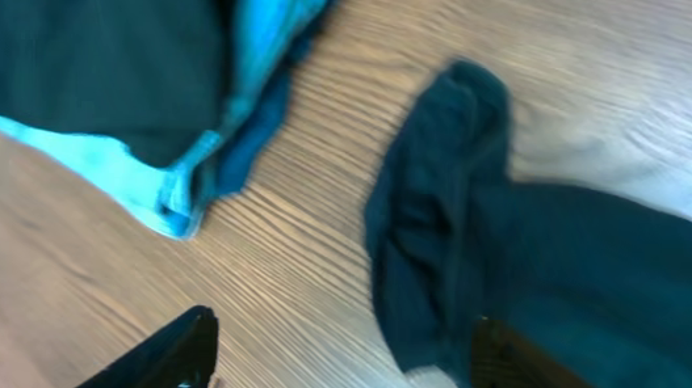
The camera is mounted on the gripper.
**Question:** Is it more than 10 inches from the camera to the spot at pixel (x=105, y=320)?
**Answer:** Yes

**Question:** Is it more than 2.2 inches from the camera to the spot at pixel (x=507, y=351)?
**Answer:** Yes

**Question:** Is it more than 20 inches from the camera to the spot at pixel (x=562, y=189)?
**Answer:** No

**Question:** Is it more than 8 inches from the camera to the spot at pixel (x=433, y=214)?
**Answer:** Yes

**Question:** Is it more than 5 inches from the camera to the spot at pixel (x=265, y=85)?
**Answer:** Yes

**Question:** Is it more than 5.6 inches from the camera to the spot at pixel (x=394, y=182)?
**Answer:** Yes

